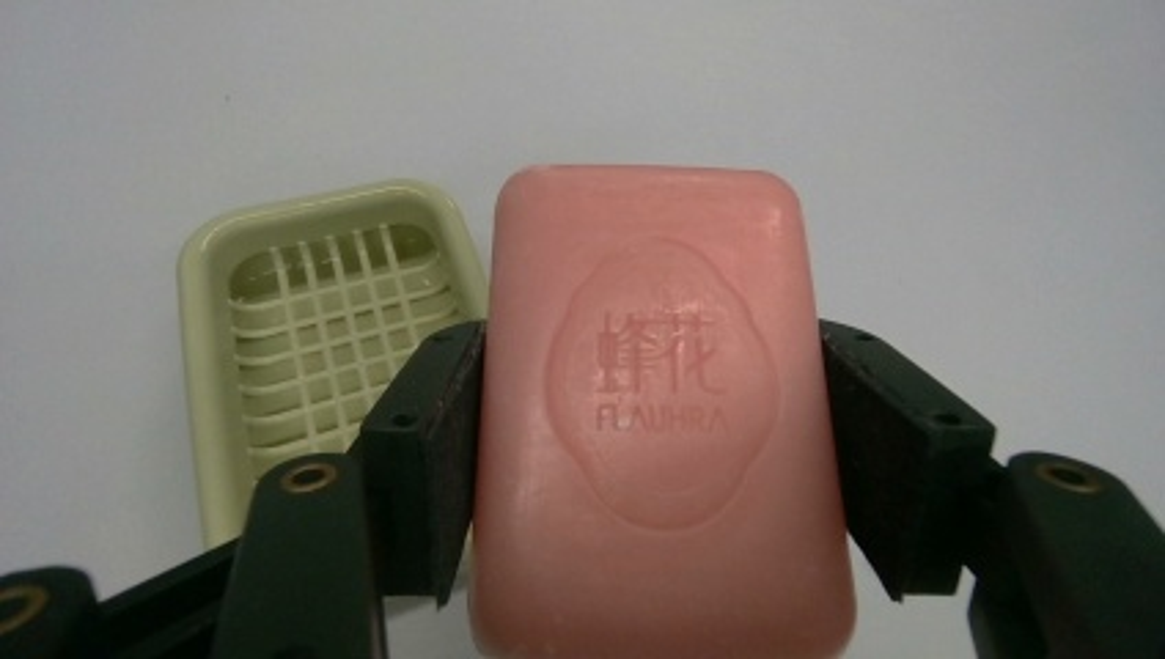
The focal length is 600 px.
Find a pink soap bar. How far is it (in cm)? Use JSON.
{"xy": [660, 523], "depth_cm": 7.6}
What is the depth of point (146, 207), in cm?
21.6
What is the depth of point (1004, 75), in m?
0.32
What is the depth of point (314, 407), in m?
0.17
